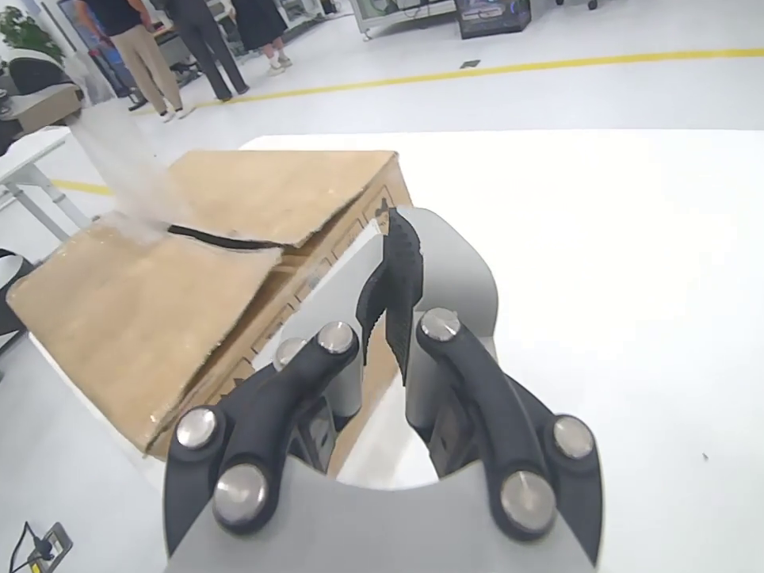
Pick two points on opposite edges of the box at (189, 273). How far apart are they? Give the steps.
Real size ~ 23.0 cm
Edges: (75, 384), (317, 151)
Apparent size = sqrt((317 - 75)**2 + (384 - 151)**2) = 336 px
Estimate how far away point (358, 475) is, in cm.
28.5
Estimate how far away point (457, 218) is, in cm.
46.2
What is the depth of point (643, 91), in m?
1.641
